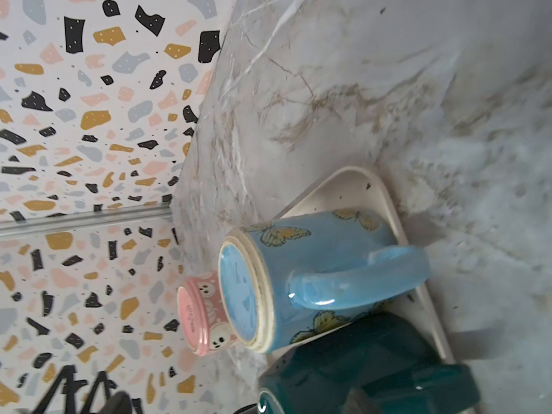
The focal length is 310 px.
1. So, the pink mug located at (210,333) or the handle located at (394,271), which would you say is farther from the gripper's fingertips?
pink mug
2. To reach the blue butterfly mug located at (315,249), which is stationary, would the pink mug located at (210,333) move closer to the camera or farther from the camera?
closer
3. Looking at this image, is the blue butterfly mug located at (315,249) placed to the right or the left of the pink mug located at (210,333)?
right
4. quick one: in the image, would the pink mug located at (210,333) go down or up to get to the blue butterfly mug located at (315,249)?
up
